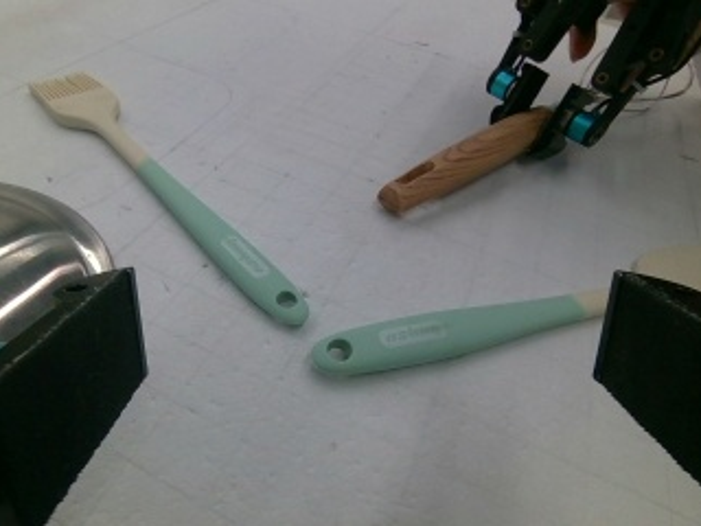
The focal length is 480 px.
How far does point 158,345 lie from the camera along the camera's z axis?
153mm

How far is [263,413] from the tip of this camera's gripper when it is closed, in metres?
0.06

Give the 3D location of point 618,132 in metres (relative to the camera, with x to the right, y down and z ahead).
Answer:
(0.172, -0.084, 0.314)

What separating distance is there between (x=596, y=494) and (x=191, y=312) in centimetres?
14.0

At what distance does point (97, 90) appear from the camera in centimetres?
24.1

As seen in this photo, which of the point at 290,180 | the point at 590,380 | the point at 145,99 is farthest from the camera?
the point at 145,99

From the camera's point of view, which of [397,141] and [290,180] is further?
[397,141]

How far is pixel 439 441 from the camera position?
0.481 ft

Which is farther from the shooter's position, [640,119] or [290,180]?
[640,119]

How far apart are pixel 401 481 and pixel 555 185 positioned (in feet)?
0.61

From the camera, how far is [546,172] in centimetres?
26.6

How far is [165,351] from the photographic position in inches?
5.96

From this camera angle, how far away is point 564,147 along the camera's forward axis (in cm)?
27.7

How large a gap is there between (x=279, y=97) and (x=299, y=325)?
165mm

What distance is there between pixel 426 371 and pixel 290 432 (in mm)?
51

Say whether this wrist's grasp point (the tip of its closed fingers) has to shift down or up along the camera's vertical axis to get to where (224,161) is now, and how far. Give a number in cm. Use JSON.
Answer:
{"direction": "up", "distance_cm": 5.7}

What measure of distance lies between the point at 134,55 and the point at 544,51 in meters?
0.24

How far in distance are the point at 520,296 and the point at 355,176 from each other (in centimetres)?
9.5

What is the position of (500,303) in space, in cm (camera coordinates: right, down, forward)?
(5.8, 1.6, 18.8)

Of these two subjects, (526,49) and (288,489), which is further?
(526,49)

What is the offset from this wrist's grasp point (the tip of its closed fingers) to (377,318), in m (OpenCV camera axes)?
(0.007, 0.013, 0.062)

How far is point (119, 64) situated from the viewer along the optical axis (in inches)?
10.94

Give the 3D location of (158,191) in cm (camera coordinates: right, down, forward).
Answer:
(-8.2, -3.0, 19.8)

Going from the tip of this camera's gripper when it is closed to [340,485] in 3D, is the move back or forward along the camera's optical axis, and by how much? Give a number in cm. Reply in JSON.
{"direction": "forward", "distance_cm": 1.9}

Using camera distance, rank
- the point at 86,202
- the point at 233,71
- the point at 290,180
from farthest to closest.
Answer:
the point at 233,71, the point at 290,180, the point at 86,202

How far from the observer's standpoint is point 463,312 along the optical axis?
0.18 metres

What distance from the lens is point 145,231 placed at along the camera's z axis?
7.38 inches
